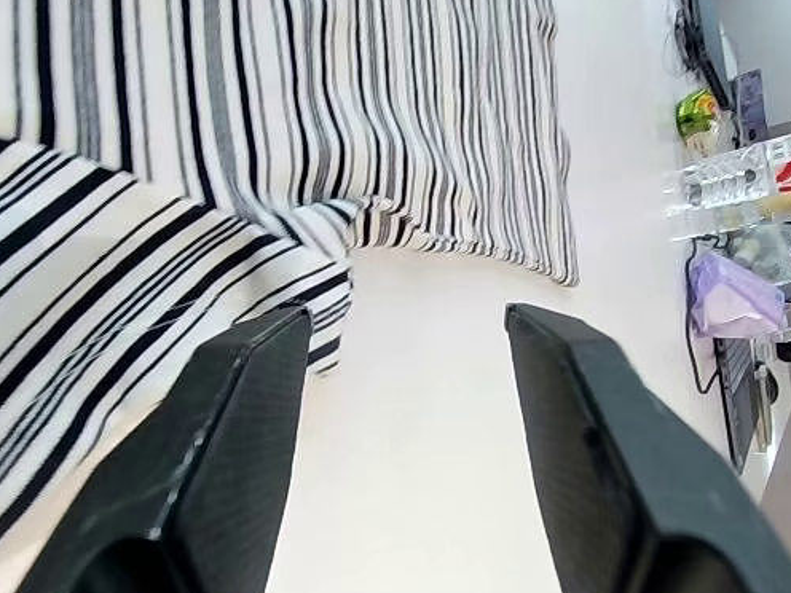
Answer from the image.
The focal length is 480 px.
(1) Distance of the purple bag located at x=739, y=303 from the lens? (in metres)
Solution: About 0.610 metres from the camera.
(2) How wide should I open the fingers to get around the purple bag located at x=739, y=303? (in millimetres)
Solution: Somewhere near 122 millimetres.
